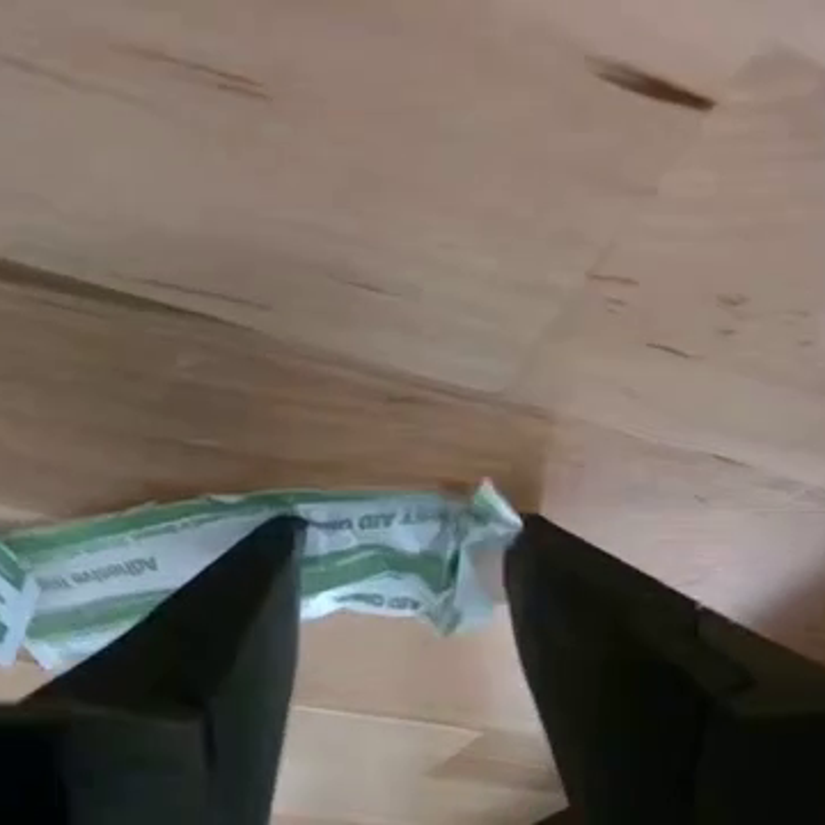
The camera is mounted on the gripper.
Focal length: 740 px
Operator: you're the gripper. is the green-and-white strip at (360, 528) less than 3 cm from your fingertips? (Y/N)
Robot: Y
